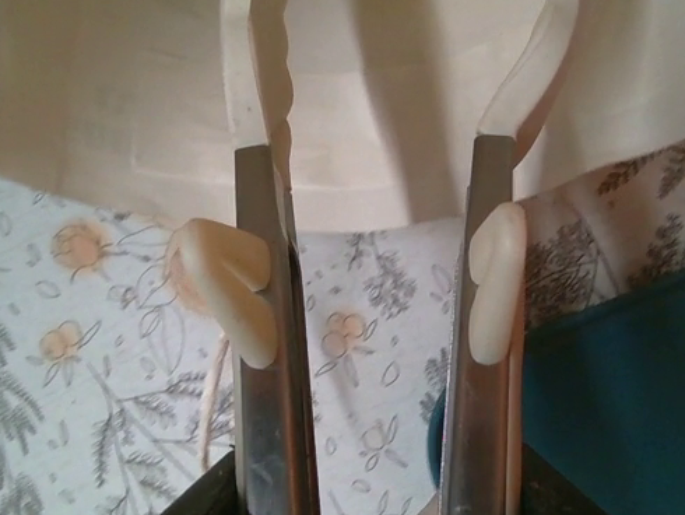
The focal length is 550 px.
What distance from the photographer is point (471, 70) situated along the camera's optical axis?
0.620 ft

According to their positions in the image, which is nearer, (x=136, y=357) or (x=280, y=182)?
(x=280, y=182)

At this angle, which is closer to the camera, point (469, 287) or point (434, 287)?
point (469, 287)

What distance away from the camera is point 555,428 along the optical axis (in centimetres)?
18.1

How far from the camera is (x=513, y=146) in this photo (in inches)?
3.73

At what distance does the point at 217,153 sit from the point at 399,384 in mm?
103

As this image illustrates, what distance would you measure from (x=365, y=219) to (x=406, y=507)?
0.103 m

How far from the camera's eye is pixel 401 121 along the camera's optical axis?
0.625ft

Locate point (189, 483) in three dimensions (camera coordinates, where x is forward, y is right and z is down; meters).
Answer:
(0.198, -0.056, 0.083)

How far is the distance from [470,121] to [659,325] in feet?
0.311

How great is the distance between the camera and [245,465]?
76 mm

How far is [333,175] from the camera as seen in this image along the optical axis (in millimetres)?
190

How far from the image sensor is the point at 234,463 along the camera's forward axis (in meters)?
0.080

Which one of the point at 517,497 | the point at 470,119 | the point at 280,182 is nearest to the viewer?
the point at 517,497

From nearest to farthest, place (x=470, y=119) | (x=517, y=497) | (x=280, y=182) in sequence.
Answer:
(x=517, y=497) < (x=280, y=182) < (x=470, y=119)

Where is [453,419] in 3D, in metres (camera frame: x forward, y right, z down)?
(0.076, 0.016, 0.023)

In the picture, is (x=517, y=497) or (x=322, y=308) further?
(x=322, y=308)

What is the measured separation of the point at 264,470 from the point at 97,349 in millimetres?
154

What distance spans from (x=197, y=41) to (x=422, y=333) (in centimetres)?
12.9

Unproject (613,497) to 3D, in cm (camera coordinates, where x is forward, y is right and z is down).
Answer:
(17.7, 9.3, 8.2)

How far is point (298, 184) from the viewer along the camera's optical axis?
0.189 metres

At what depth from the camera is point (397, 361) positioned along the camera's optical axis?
193 millimetres

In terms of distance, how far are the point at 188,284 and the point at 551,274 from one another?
13.2 cm
